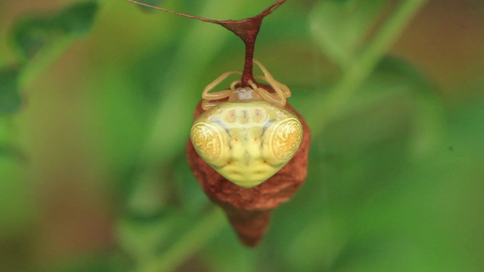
Q1. I'm about to grab the brown egg sac. How wide is it? Use cm.
A1. 1.1 cm

Q2. Tell me the distance between the spider at pixel <246, 130> and the brown egg sac at pixel <253, 198>. Use cm.
A2. 1.4 cm

Q3. How broad is the spider at pixel <246, 130>?
[a] 2.6 cm
[b] 1.3 cm
A3. b

Q4. From the camera, how far is the spider at pixel <246, 130>?
[a] 2.7 cm
[b] 5.1 cm
[c] 1.4 cm
[d] 9.6 cm
A4. d

